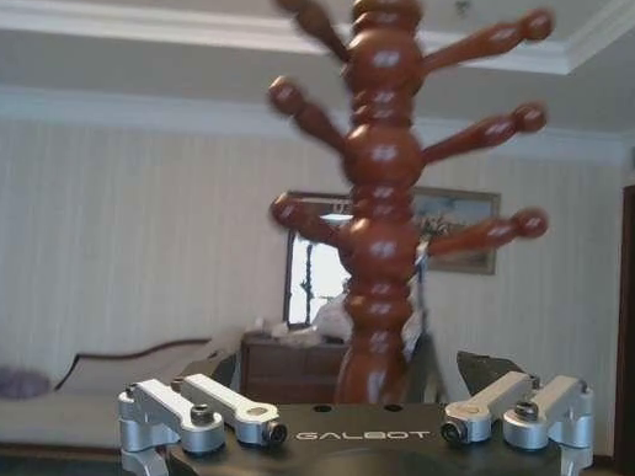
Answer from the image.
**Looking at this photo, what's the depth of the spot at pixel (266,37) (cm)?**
About 255.9 centimeters.

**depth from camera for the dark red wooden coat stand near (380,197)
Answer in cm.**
46.5 centimeters, roughly.

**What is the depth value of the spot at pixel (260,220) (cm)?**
Roughly 346.4 centimeters from the viewpoint.

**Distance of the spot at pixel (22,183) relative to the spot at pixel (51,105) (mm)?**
~593 millimeters

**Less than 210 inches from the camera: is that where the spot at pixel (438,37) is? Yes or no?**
yes

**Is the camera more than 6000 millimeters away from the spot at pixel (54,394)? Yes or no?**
no

